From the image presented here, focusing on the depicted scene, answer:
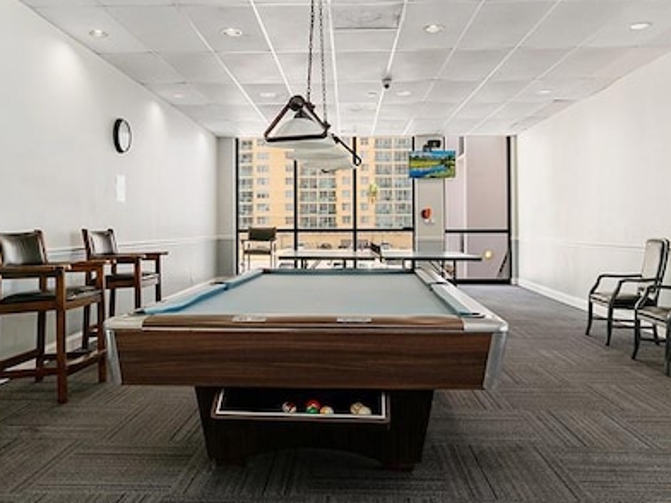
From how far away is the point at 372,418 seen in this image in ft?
7.60

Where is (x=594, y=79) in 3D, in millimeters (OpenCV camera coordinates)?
(2880, -1924, 6759)

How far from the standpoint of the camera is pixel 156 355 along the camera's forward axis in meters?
2.07

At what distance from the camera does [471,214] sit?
1160 centimetres

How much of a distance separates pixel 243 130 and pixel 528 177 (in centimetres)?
490

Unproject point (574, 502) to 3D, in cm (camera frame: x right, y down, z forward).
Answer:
(94, 99, 240)

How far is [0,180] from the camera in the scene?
155 inches

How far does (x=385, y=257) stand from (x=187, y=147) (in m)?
3.38

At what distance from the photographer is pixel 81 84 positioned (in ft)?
16.8

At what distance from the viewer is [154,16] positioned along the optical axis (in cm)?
454

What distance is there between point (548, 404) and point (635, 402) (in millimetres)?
546

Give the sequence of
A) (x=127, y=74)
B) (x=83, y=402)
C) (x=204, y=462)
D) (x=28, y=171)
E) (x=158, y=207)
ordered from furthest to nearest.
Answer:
(x=158, y=207) → (x=127, y=74) → (x=28, y=171) → (x=83, y=402) → (x=204, y=462)

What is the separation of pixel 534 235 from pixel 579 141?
2334 millimetres

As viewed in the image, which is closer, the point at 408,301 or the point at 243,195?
the point at 408,301

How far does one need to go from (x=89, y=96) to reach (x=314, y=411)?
13.9ft

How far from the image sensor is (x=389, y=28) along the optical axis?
4.93 metres

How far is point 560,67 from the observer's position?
20.5ft

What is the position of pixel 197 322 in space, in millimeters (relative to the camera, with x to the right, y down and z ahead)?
(-494, 253, 2059)

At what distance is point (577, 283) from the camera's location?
8.09 metres

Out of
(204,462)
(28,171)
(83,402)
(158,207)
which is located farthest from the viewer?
(158,207)

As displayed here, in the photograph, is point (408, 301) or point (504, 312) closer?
point (408, 301)

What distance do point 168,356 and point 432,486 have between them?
1.25 meters

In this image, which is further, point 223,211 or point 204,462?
point 223,211
